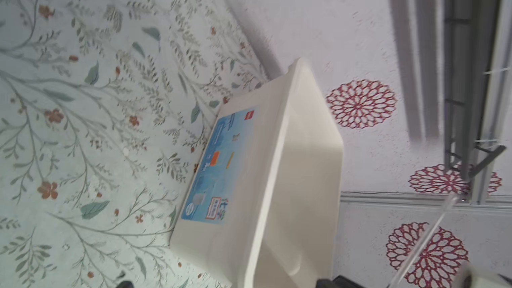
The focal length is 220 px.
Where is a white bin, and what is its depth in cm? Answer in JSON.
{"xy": [255, 230], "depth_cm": 22.5}
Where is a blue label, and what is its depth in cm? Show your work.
Pixel: (208, 204)
Edges: (201, 221), (243, 110)
Apparent size = √((243 - 201)² + (221 - 110)²) = 119 px
Physical size ≈ 18.0 cm
Distance = focal length × physical size / apparent size = 220 × 18.0 / 119 = 33.3 cm
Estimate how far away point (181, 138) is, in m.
0.373
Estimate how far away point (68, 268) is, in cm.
25.2
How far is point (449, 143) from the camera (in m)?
0.478
